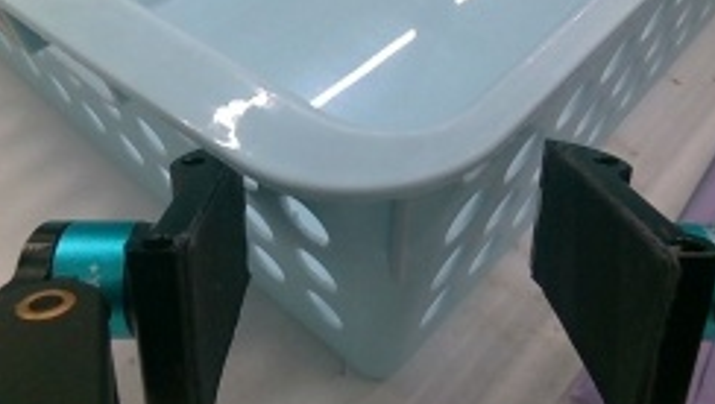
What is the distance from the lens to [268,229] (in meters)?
0.101

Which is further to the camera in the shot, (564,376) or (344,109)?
(344,109)

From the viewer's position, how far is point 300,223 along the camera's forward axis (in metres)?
0.088

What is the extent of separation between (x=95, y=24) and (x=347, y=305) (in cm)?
5.5

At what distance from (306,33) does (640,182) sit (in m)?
0.106

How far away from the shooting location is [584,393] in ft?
0.431

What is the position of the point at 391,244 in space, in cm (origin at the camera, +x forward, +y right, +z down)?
(7.8, 0.4, 0.5)

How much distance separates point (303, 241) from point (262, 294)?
0.056 metres

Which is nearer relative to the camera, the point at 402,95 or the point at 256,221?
the point at 256,221

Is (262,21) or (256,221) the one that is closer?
(256,221)

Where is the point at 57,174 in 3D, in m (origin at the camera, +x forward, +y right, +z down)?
(0.167, -0.080, -0.007)

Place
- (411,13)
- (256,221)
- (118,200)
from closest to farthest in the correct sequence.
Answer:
(256,221), (118,200), (411,13)

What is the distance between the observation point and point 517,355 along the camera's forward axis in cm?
13.8

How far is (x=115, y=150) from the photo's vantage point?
6.10 inches

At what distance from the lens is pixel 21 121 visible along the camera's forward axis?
17.8 centimetres

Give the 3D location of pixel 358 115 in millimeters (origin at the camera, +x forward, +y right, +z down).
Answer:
(177, 0, -24)

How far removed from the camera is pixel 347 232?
8.0cm

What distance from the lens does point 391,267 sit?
0.084 metres

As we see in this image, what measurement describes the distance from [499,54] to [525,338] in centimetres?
9.1

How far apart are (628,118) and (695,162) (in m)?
0.021

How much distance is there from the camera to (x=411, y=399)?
0.132m

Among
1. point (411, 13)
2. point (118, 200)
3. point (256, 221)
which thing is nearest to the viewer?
point (256, 221)

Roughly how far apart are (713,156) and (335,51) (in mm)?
109
